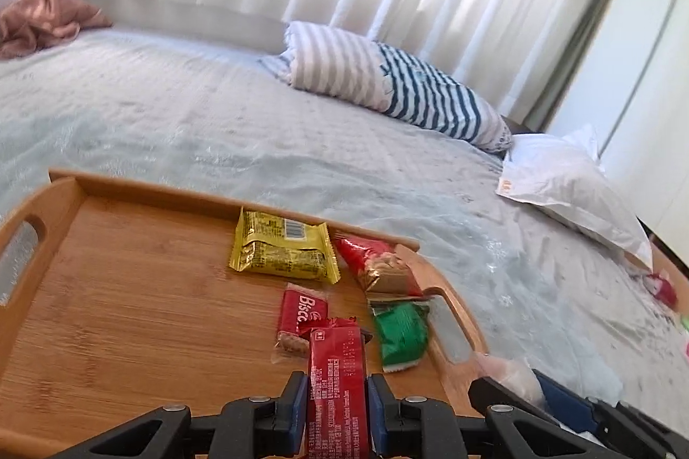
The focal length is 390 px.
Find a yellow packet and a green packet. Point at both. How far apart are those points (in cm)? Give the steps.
Yellow packet: at (277, 246), depth: about 31.5 cm
Green packet: at (402, 331), depth: about 28.7 cm
Offset in the image plane: about 11.7 cm
Depth offset = 31.5 - 28.7 = 2.8 cm
Distance = sqrt(offset in the image plane^2 + depth offset^2) = sqrt(11.7^2 + 2.8^2) = 12.0 cm
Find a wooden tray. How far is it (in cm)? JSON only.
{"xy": [125, 314], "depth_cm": 22.1}
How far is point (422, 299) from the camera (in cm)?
31.7
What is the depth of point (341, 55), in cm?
102.6
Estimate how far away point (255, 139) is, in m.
0.543
